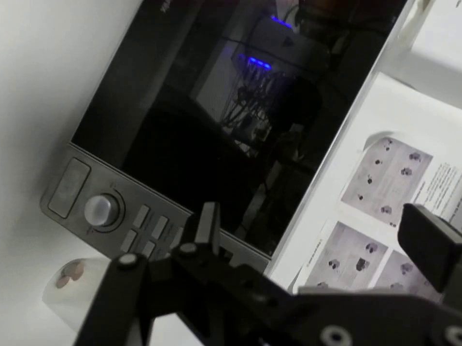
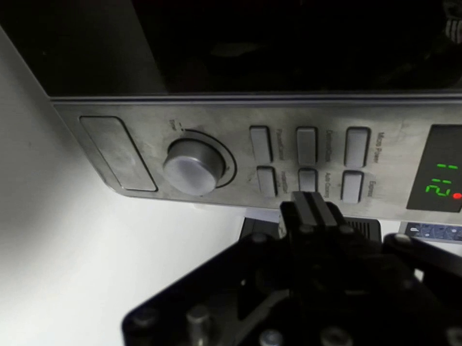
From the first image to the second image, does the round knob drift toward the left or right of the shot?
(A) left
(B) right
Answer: (B)
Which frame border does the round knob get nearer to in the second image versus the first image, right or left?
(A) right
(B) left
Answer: (A)
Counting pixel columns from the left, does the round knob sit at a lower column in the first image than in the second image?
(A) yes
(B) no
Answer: (A)
